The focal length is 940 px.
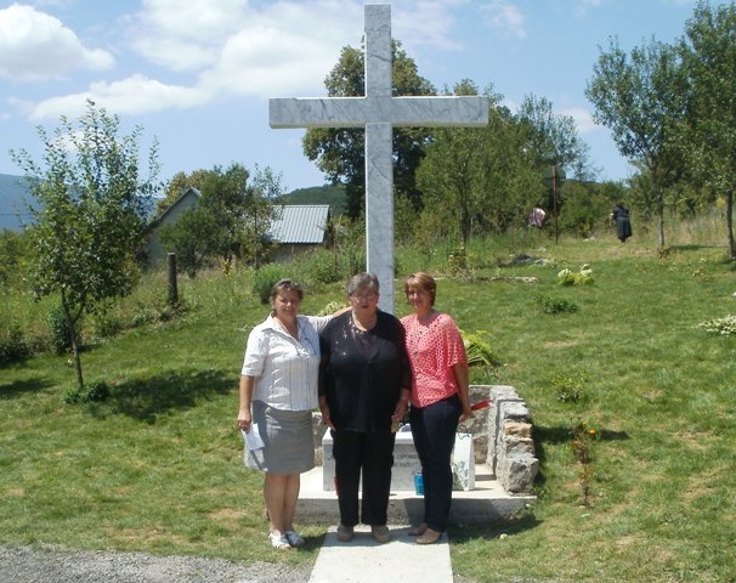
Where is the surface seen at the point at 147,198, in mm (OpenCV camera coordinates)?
(-2762, -1164, 11812)

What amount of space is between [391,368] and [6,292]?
14917 millimetres

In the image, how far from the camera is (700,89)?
2192 cm

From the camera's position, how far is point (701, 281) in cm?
1694

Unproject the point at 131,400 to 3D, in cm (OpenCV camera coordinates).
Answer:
(-272, 125, 1087)

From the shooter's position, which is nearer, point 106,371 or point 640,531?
point 640,531

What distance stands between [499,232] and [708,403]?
1860cm

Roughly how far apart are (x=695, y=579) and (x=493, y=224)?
70.4ft

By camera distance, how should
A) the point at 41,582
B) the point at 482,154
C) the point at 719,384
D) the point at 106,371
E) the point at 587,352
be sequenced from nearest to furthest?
the point at 41,582
the point at 719,384
the point at 587,352
the point at 106,371
the point at 482,154

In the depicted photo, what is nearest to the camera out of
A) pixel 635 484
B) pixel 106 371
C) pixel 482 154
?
pixel 635 484

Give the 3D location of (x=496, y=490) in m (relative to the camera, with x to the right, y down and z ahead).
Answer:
(0.91, 1.40, 6.67)

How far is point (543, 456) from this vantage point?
734 cm

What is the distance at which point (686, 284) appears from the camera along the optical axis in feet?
54.3

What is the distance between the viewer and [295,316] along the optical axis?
18.7 ft

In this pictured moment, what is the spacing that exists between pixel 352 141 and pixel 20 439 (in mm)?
31339

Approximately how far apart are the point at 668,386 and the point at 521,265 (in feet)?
42.7

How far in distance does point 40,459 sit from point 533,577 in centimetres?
542

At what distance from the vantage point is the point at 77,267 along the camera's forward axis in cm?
1098

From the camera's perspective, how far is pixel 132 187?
37.7 feet

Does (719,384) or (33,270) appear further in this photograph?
(33,270)

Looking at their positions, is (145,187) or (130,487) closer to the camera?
(130,487)

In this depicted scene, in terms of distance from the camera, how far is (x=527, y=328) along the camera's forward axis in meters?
12.8

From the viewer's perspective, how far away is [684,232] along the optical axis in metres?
26.4
